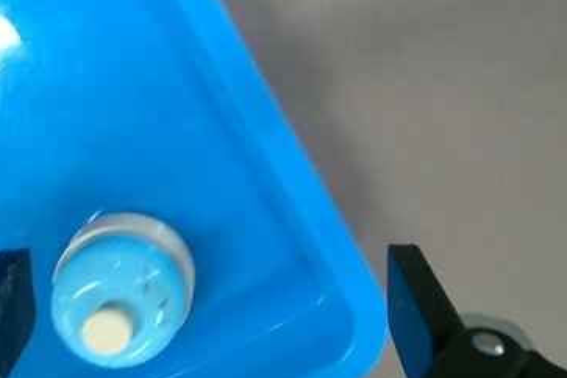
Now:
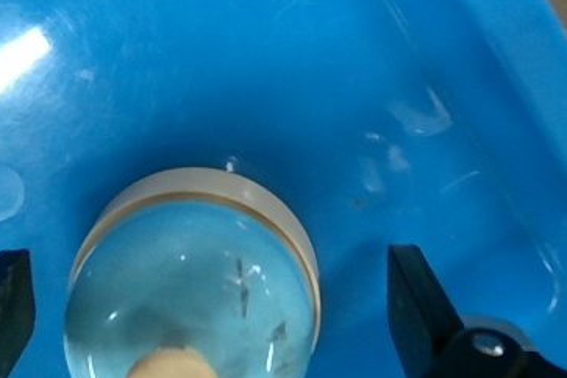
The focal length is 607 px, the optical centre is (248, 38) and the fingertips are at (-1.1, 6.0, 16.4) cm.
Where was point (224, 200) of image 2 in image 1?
[143, 234]
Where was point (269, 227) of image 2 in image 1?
[166, 249]
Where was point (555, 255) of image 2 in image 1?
[321, 274]
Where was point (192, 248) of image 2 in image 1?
[123, 260]
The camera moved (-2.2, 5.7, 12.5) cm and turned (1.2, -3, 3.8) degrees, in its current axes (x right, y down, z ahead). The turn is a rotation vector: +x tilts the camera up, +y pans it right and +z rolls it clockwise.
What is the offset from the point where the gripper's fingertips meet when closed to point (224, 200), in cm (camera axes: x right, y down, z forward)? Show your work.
In image 1: (143, 234)
Lens distortion: small
Corrected for the turn = (143, 234) rotated by (-1.2, 3, -3.8) degrees = (188, 252)
Shift in y = 252 - 200 = 52 px
Pixels from centre = 252 - 38 = 214 px
Depth = (focal length * move down - pixels from centre * move ahead) / shift = (607 * 5.7 - 214 * 12.5) / 52 = (3459.9 - 2675) / 52 = 784.9 / 52 = 15.1 cm
Right of the camera = (x - centre x) * depth / focal length = (224 - 248) * 15.1 / 607 = -0.6 cm
Down from the camera = (y - centre y) * depth / focal length = (200 - 38) * 15.1 / 607 = 4.0 cm
From the fingertips = (right, down, depth) - fingertips = (-0.6, 4.0, 15.1) - (-1.1, 6.0, 16.4) = (0.5, -2.0, -1.3) cm
Between the fingers? no
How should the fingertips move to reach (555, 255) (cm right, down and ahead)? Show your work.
In image 1: (321, 274)
Lens distortion: small
Corrected for the turn = (321, 274) rotated by (-1.2, 3, -3.8) degrees = (370, 284)
Shift in x = 370 - 555 = -185 px
Pixels from centre = 370 - 248 = 122 px
Depth = (focal length * move right - pixels from centre * move ahead) / shift = (607 * (-2.2) - 122 * 12.5) / (-185) = (-1335.4 - 1525) / (-185) = -2860.4 / (-185) = 15.5 cm
Right of the camera = (x - centre x) * depth / focal length = (555 - 248) * 15.5 / 607 = 7.8 cm
Down from the camera = (y - centre y) * depth / focal length = (255 - 38) * 15.5 / 607 = 5.5 cm
From the fingertips = (right, down, depth) - fingertips = (7.8, 5.5, 15.5) - (-1.1, 6.0, 16.4) = (8.9, -0.5, -0.9) cm
Between the fingers? no
